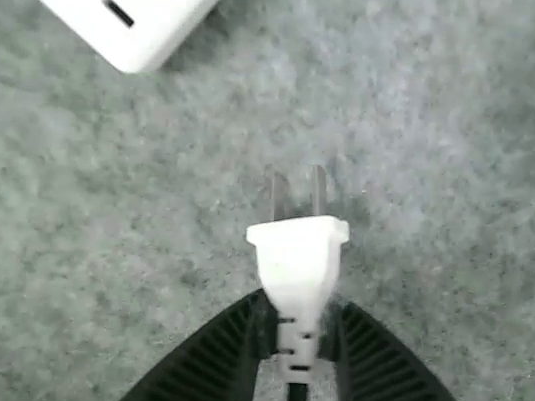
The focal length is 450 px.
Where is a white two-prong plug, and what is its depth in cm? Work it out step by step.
Pixel: (296, 253)
Endpoints: (295, 218), (316, 357)
Apparent span = √((316 − 295)² + (357 − 218)²) = 141 px
Physical span ≈ 3.8 cm
Depth = focal length × physical span / apparent span = 450 × 3.8 / 141 = 12.1 cm
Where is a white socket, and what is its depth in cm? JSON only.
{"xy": [135, 21], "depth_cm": 9.9}
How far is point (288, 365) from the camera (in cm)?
12.1
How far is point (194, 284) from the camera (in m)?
0.132
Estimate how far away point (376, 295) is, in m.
0.140
